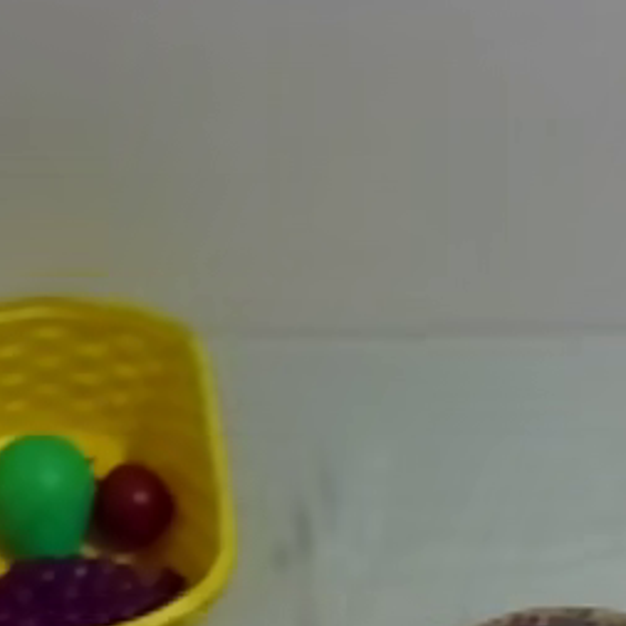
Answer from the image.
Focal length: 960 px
Quick one: the small red fruit at (134, 503) wider than 10 centimetres? (yes/no)
No.
To bring the small red fruit at (134, 503) to the round green fruit at (38, 493), is the motion to the right or to the left in the image?
Left.
